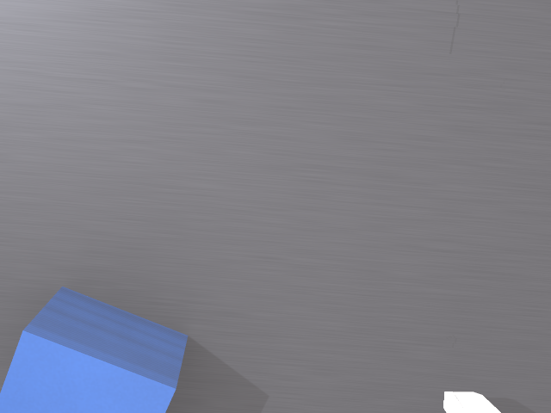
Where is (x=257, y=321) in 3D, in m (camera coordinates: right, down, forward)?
(-0.005, 0.030, 0.136)

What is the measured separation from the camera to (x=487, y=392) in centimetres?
14.5

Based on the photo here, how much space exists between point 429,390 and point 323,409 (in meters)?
0.029

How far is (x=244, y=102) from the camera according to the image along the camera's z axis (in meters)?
0.123

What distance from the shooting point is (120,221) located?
128mm

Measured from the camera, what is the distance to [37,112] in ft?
0.395

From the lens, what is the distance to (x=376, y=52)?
122 millimetres

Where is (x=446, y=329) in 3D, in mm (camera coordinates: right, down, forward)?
(44, 32, 140)

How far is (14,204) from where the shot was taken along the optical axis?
0.125 metres

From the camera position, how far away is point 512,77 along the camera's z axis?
0.411 feet

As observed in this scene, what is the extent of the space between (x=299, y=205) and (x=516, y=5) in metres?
0.066

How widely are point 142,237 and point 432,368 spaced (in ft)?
0.275

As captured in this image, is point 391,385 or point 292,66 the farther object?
point 391,385

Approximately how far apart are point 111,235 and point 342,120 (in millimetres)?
63

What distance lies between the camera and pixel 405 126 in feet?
0.415
